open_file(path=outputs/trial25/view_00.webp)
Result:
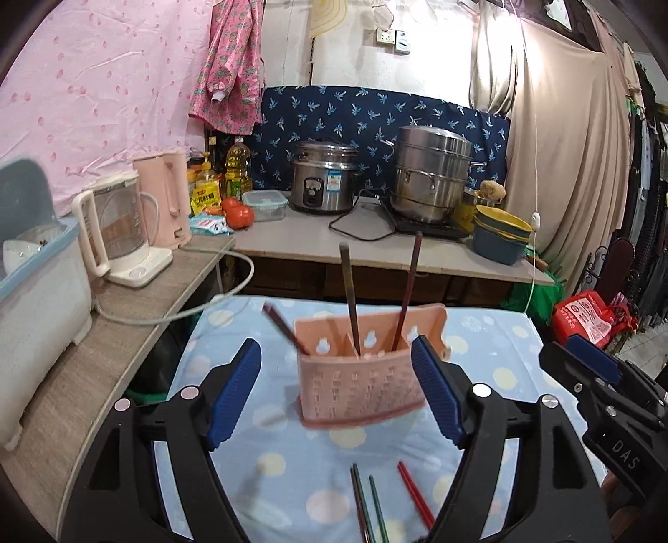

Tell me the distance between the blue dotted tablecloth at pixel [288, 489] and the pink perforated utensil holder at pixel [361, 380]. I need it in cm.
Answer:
16.3
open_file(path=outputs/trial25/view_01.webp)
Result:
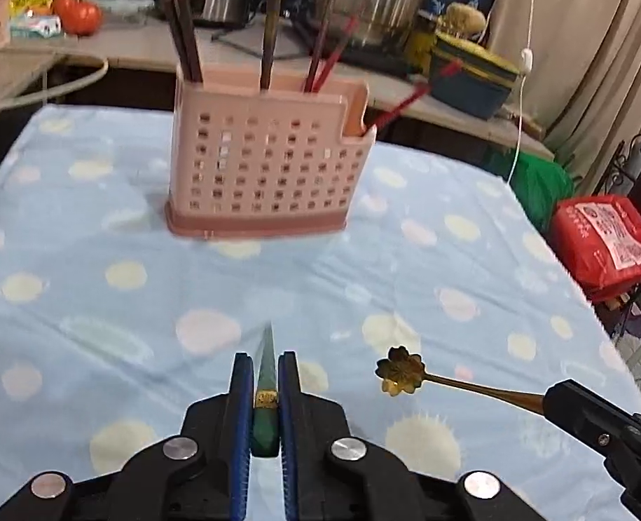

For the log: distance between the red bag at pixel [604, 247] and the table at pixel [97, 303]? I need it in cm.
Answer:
117.2
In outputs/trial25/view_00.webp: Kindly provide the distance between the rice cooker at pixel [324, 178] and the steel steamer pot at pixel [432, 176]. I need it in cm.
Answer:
36.4
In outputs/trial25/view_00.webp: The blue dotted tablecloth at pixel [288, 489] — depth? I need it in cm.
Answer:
21.1
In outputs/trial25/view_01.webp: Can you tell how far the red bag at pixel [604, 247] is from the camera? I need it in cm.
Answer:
98.5
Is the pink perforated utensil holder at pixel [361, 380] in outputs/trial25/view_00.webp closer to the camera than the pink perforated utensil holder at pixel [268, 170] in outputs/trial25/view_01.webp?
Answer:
yes
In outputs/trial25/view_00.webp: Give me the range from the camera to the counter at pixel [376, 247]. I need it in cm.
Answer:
73.3
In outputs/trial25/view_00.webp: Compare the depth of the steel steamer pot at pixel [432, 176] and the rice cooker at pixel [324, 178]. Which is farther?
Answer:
rice cooker
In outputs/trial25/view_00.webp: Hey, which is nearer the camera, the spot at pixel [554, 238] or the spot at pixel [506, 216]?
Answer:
spot at pixel [506, 216]
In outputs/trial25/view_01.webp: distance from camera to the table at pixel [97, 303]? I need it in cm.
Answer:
29.7
